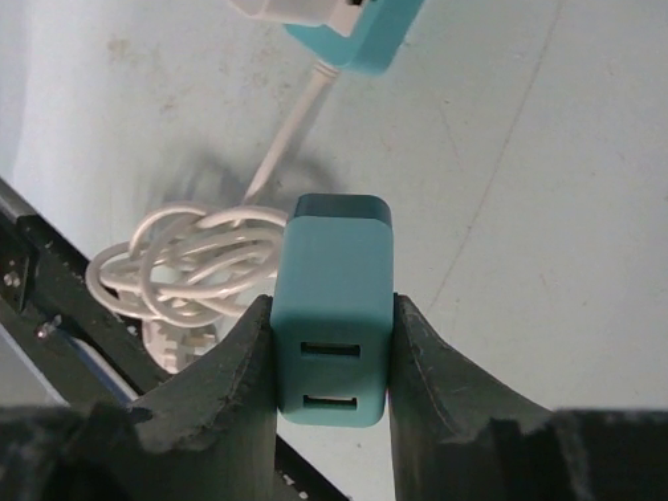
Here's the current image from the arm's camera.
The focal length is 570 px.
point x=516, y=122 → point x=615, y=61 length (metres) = 0.04
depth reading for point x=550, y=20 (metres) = 0.23
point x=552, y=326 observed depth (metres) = 0.25
